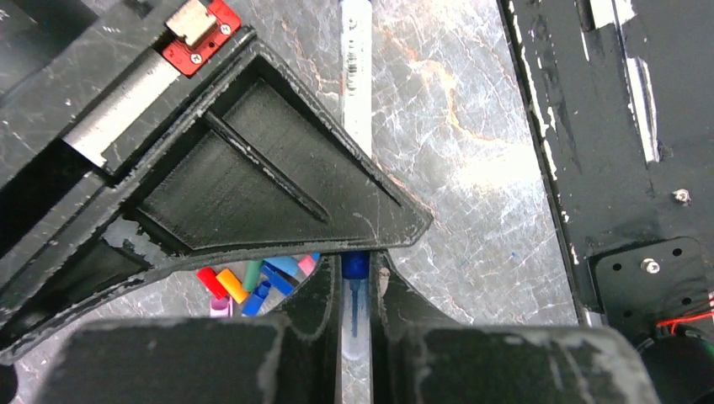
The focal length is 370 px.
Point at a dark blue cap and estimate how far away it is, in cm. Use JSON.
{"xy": [354, 266], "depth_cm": 12.5}
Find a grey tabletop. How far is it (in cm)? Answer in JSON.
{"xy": [471, 126], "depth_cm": 26.2}
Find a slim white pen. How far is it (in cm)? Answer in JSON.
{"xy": [356, 76], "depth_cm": 13.3}
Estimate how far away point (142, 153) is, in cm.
8.8
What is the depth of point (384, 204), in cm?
12.6
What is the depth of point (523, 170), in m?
0.265
